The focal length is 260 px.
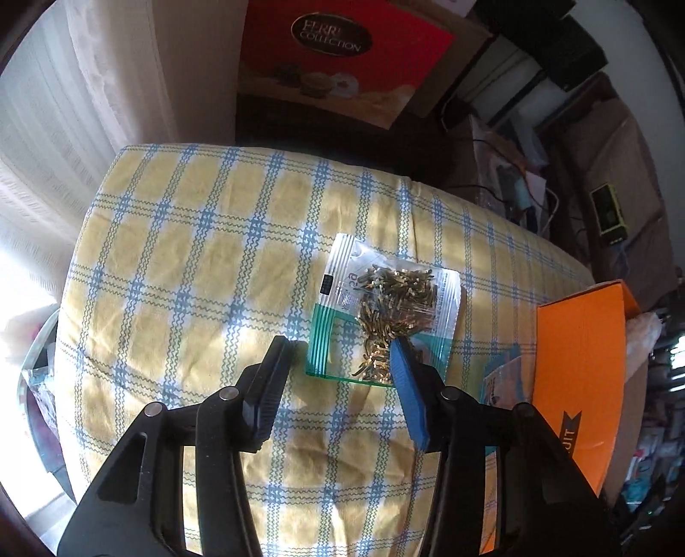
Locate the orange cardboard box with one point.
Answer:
[578,364]

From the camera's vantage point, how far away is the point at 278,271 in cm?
13.3

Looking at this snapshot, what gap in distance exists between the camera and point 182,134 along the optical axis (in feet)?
0.630

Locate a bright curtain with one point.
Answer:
(86,129)

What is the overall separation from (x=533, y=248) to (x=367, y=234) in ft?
0.626

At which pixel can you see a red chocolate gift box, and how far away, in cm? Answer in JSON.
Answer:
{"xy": [343, 56], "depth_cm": 29.8}

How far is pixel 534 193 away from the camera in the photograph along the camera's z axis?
554 mm

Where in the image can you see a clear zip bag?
[385,309]

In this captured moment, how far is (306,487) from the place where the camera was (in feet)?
0.347

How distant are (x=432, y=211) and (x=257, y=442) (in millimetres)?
173

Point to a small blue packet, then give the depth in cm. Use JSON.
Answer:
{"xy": [499, 381], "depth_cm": 15.7}

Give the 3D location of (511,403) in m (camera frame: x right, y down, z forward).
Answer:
(0.134, 0.100, 0.158)

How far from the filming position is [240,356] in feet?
0.384

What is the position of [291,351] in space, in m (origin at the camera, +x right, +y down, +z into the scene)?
(-0.023, 0.036, 0.122)

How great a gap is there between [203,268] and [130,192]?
74 mm

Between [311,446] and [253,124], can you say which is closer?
[311,446]

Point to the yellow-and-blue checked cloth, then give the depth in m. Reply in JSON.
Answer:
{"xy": [193, 257], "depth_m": 0.122}

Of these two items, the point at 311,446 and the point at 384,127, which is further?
the point at 384,127

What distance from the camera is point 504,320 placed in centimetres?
17.8

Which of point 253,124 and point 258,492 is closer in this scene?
point 258,492

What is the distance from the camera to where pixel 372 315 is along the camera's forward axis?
0.139 m

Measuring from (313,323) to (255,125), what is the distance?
39.7cm

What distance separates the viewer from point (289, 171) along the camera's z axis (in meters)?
0.151
